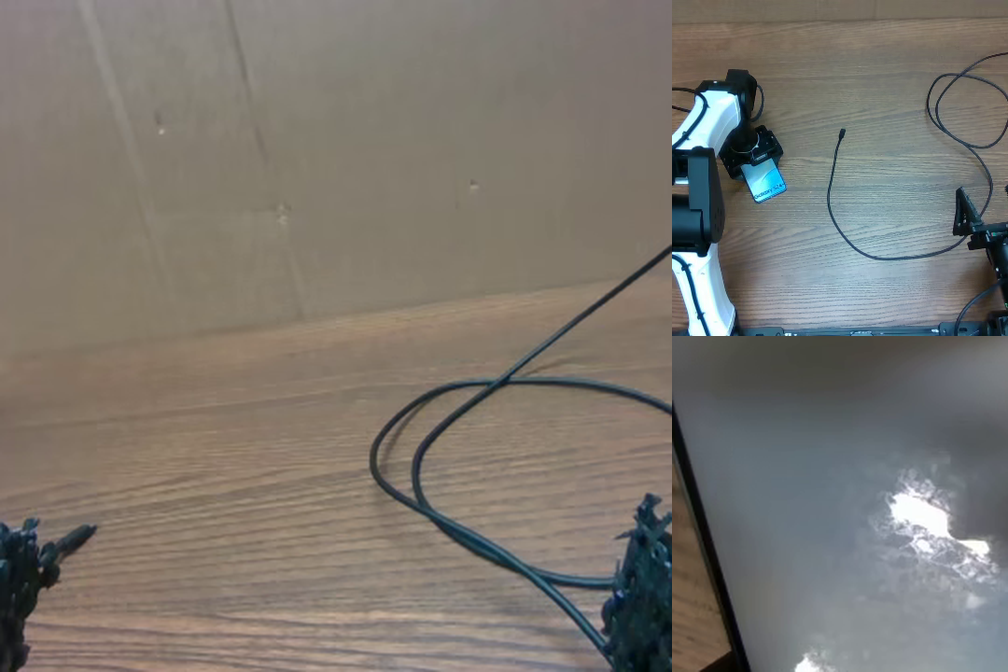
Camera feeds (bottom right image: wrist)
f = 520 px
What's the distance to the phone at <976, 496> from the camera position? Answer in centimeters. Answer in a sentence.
In camera coordinates, the phone at <976, 496> has a depth of 6.1 cm.
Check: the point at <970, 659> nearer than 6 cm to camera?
No.
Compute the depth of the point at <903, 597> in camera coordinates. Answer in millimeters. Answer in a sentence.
Relative to the camera, the point at <903, 597> sits at a depth of 72 mm.
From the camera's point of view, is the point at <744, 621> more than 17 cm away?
No.
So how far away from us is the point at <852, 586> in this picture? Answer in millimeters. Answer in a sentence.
In camera coordinates, the point at <852, 586> has a depth of 73 mm.
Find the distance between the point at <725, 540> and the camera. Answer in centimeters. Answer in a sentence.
From the lens, the point at <725, 540> is about 7.4 cm away.
